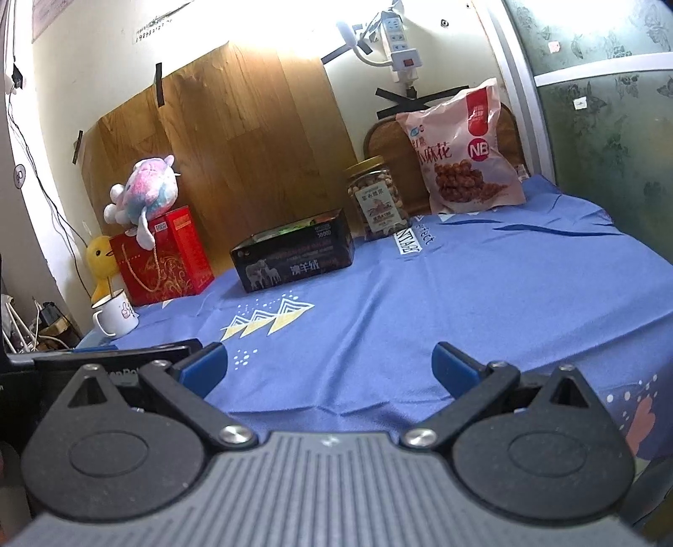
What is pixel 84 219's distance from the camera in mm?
742

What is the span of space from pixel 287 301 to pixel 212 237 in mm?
386

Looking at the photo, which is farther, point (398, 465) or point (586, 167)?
point (586, 167)

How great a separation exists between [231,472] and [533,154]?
77.5 cm

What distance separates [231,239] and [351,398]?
1.930ft

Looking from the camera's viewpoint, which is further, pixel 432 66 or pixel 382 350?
pixel 432 66

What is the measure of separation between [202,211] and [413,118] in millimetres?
527

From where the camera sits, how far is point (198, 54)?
22.47 inches

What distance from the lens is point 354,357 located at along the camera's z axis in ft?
0.94

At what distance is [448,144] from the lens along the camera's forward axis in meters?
0.51

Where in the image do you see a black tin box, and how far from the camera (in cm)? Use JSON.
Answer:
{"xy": [295, 257], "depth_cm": 51.9}

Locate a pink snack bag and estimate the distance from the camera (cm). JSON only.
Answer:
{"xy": [463, 152], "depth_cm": 49.1}

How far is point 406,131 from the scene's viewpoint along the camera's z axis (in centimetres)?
59.8

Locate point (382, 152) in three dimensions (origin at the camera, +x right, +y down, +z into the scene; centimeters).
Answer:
(11.8, -25.2, 63.5)

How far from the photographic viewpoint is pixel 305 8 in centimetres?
52.4

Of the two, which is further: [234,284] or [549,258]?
[234,284]

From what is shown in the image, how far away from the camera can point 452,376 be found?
10.5 cm

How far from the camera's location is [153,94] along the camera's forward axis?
60.5 centimetres

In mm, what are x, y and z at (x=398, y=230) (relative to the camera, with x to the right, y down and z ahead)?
(138, -74, 595)
